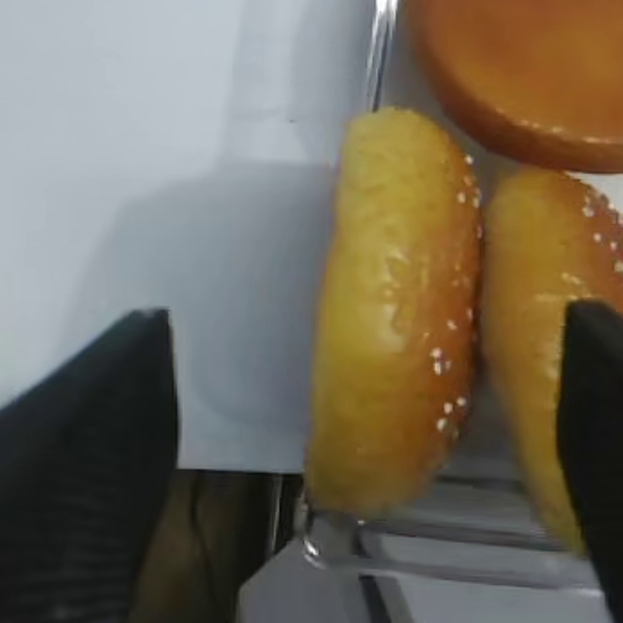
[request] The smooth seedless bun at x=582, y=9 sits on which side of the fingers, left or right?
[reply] right
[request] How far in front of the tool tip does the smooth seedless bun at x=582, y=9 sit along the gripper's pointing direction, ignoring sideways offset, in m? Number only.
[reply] 0.121
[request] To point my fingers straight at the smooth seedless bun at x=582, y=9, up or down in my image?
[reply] up
